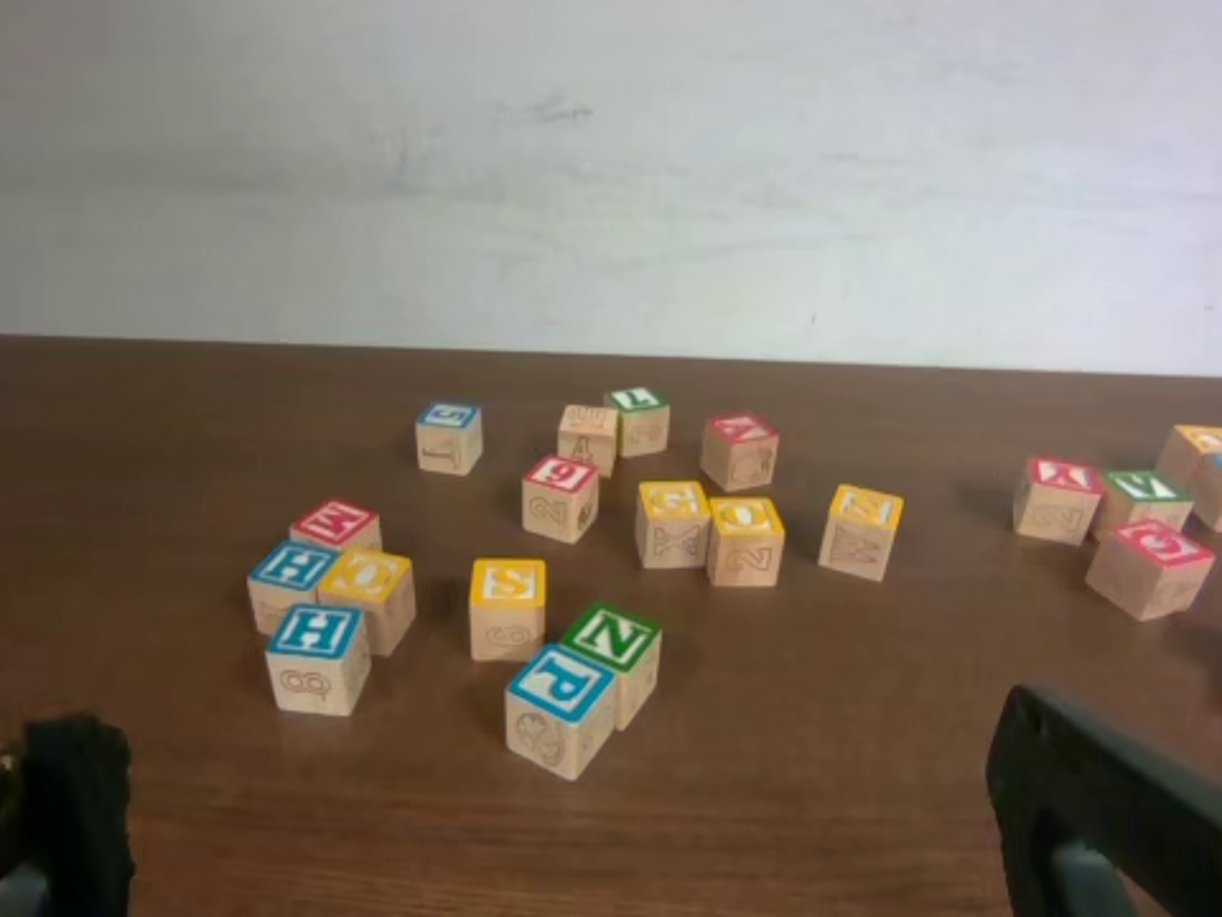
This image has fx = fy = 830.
<question>Would the left-right distance between the blue-faced cube at 319,663 and the green-topped cube at 614,638 start shrinking if the blue-faced cube at 319,663 rolled toward the left of the picture?</question>
<answer>no</answer>
<question>Sorting the image centre and the yellow-faced cube at 864,518 by x ascending, which comes first, the centre or the object?</question>
<answer>the centre</answer>
<question>If the yellow-faced cube at 864,518 shifted slightly left in the frame, would the horizontal distance between the yellow-faced cube at 864,518 and the blue-faced cube at 319,663 shrink?</question>
<answer>yes</answer>
